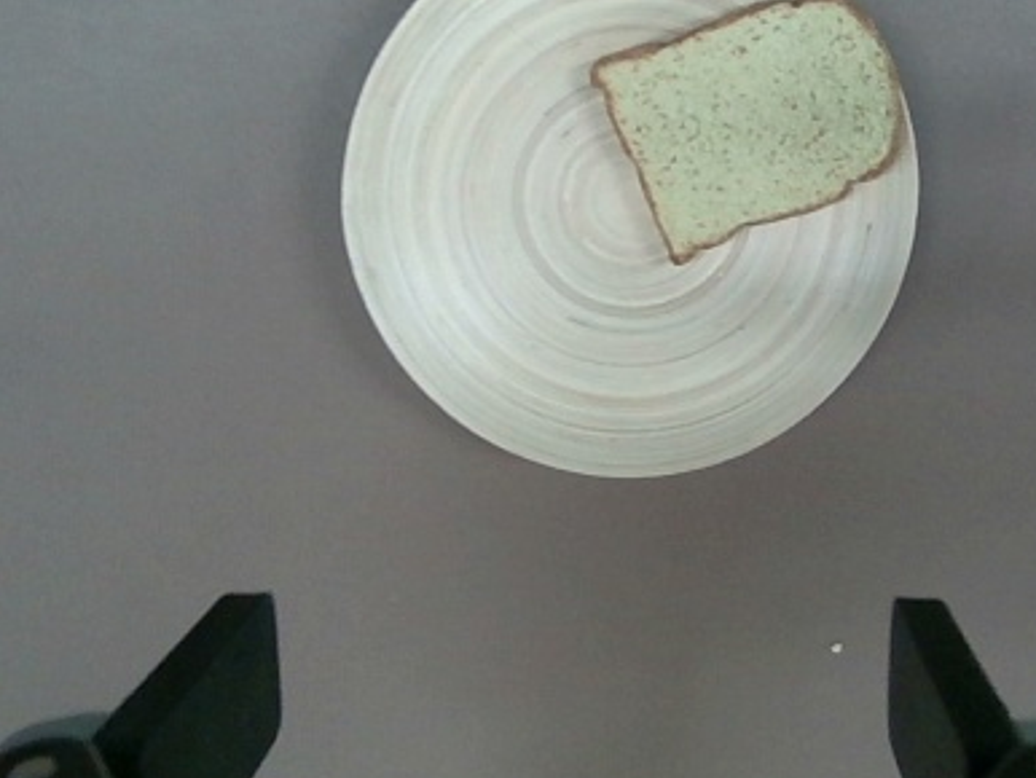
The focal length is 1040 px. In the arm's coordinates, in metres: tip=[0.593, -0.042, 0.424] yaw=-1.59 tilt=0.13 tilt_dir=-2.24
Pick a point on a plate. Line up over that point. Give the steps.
Plate: pixel (519, 283)
Going straight down, the gripper lands at: (554, 256)
Offset right in the image ≈ -0.021 m
Offset up in the image ≈ -0.013 m
Image right, in the arm's axes = (cos(yaw), sin(yaw)) = (cos(-1.59), sin(-1.59)) = (-0.019, -1.000)
Image up, in the arm's axes = (-sin(yaw), cos(yaw)) = (1.000, -0.019)
Move = offset right × image right + offset up × image up = -0.021 × (-0.019, -1.000) + (-0.013) × (1.000, -0.019) = (-0.013, 0.021) m
Goal = tip + move = (0.593, -0.042) + (-0.013, 0.021) = (0.580, -0.021) m
Length of the move = √((-0.013)² + 0.021²) = 0.025 m
Already lined up (within 0.02 m)? 0.025 ≥ 0.02, so no
